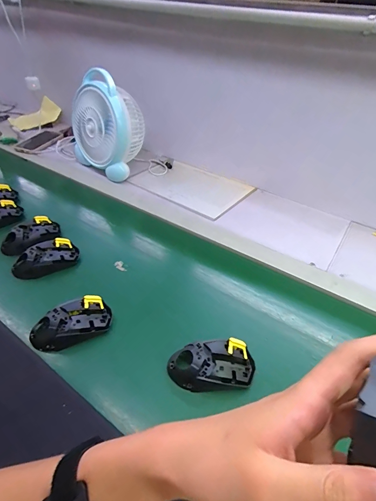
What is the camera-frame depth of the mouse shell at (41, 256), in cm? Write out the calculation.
Edges: (11, 271), (78, 248)
Real span across the view ≈ 13.2 cm
Span in pixels = √((78 − 11)² + (271 − 248)²) = 71 px
Focal length ≈ 300 px
Distance from the camera = focal length × real span / span in pixels = 300 × 13.2 / 71 = 55.8 cm
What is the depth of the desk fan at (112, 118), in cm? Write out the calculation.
Edges: (108, 72), (108, 178)
Real span across the view ≈ 29.6 cm
Span in pixels = 178 − 72 = 106 px
Distance from the camera = focal length × real span / span in pixels = 300 × 29.6 / 106 = 83.8 cm
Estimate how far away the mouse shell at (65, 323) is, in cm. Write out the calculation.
Edges: (29, 341), (110, 309)
Real span across the view ≈ 13.3 cm
Span in pixels = √((110 − 29)² + (341 − 309)²) = 87 px
Distance from the camera = focal length × real span / span in pixels = 300 × 13.3 / 87 = 45.9 cm
